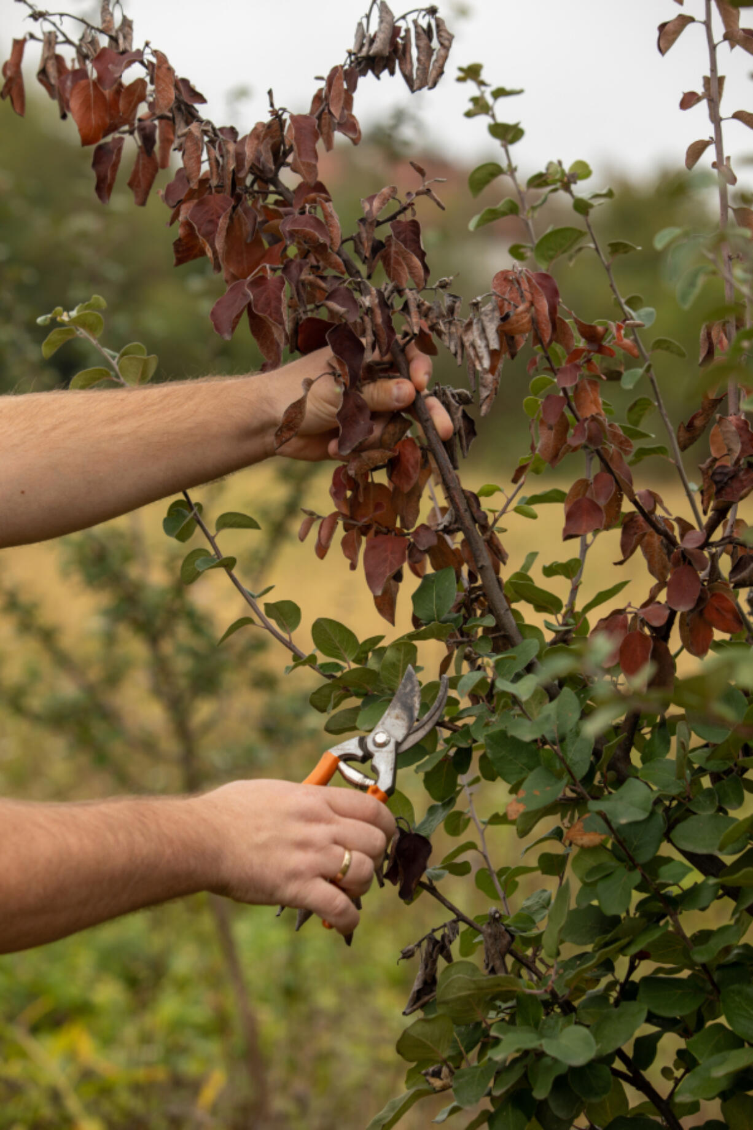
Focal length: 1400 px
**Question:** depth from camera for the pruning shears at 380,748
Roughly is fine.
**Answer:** about 35 inches

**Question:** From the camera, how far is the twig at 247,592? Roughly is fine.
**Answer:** about 40 inches

